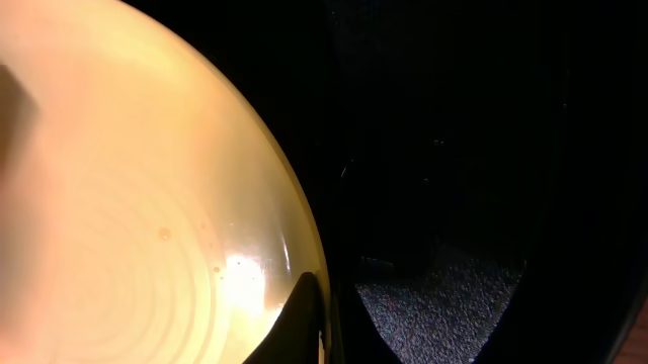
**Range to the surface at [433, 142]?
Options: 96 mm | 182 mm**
96 mm

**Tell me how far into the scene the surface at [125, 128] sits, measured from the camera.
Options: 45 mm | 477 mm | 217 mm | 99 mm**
99 mm

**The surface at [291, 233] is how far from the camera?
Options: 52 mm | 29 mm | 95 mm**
95 mm

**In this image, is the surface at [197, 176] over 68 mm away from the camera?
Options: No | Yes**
Yes

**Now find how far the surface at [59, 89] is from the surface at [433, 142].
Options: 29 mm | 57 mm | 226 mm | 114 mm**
114 mm

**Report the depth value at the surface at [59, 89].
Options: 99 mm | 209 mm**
99 mm

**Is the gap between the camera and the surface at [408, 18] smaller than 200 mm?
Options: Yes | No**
Yes

